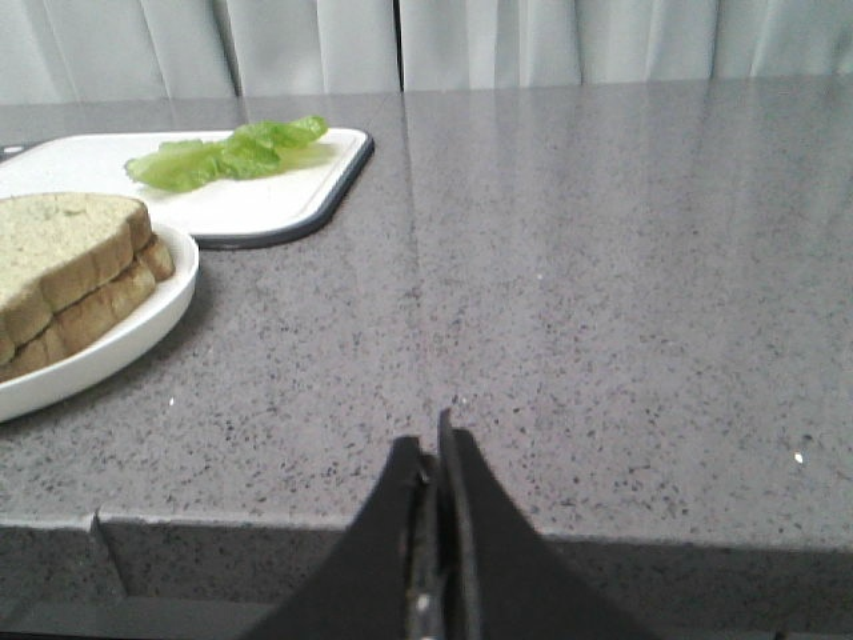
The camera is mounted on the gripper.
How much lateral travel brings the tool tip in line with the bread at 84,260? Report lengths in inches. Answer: Left by 6.1 in
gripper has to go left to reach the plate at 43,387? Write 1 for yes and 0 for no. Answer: 1
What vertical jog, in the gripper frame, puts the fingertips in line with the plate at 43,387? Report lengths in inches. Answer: Down by 1.9 in
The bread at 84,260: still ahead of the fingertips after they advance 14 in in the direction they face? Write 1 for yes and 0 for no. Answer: 0
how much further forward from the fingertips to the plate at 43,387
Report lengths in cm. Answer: 12.6 cm
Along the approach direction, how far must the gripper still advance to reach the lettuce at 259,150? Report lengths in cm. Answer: 39.7 cm
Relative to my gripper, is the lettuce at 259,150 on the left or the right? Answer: Left
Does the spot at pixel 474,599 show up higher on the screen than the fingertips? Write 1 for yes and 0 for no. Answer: 0
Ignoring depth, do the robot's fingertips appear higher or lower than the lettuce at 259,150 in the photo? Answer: Lower
